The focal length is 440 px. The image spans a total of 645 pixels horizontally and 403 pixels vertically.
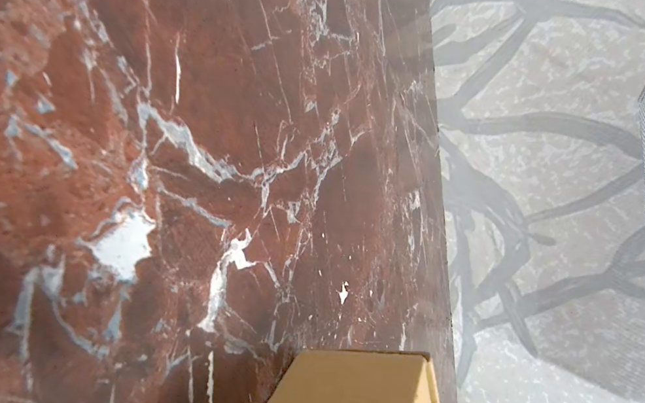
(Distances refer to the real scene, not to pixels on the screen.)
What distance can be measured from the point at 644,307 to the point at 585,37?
31.0 centimetres

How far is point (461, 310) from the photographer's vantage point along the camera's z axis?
657 mm

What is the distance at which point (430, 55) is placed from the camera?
2.055ft

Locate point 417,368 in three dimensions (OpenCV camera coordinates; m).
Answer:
(0.030, 0.052, 0.149)

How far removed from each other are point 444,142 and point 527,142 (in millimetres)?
99

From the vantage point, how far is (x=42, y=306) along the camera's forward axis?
0.08 meters

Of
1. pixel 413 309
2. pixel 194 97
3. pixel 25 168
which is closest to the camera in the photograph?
pixel 25 168

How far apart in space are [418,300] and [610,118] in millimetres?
365

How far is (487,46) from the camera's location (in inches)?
26.82

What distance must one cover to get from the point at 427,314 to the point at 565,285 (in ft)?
0.84

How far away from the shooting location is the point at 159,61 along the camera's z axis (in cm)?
12.3

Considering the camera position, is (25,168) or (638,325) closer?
(25,168)

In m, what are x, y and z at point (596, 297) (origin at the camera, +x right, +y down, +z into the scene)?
(0.326, 0.116, 0.610)

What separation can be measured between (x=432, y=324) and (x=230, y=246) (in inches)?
14.95

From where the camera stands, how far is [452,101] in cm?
68.9

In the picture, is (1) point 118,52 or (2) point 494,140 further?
(2) point 494,140

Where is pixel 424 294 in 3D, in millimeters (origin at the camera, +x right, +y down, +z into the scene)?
(97, 88, 457)

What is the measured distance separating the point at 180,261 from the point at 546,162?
61.3 cm

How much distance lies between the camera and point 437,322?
51.3cm

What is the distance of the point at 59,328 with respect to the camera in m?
0.08

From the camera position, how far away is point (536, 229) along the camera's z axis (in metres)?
0.64

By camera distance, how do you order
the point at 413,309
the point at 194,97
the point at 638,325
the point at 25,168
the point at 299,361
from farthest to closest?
the point at 638,325
the point at 413,309
the point at 299,361
the point at 194,97
the point at 25,168

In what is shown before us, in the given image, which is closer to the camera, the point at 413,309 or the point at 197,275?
the point at 197,275
